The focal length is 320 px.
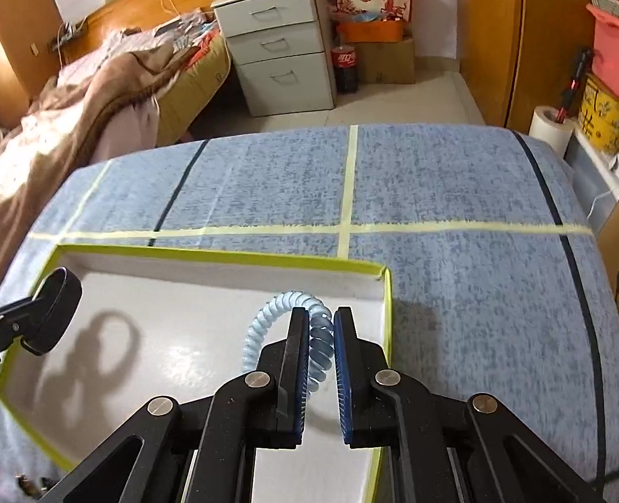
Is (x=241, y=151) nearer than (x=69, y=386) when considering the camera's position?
No

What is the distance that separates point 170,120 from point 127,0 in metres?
1.207

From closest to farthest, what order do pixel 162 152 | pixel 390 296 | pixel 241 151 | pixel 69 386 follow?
pixel 390 296 → pixel 69 386 → pixel 241 151 → pixel 162 152

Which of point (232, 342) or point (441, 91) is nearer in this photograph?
point (232, 342)

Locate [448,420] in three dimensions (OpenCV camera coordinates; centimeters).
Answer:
(3.2, 4.0, 6.1)

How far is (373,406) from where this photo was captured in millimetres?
68

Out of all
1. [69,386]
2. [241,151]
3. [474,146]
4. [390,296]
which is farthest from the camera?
[241,151]

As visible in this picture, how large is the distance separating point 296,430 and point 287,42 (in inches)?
49.23

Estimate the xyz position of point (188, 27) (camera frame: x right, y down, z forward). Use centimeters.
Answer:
(-55.8, -100.3, 107.9)

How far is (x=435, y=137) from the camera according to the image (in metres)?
0.239

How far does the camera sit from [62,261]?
219 millimetres

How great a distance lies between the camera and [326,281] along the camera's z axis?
163mm

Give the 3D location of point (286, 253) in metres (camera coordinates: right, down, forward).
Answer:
(-0.014, 0.001, 0.201)

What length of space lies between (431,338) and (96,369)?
0.214 meters

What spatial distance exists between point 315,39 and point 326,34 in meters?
0.110

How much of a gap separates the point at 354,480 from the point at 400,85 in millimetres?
1517

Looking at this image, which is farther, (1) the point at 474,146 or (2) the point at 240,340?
(1) the point at 474,146

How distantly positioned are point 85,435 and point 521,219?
0.327 meters

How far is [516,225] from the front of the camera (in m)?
0.176

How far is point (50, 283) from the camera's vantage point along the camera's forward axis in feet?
0.544

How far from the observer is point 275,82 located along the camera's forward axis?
115.3 cm

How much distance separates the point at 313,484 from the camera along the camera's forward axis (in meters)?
0.118

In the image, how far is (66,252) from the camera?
21.7 cm
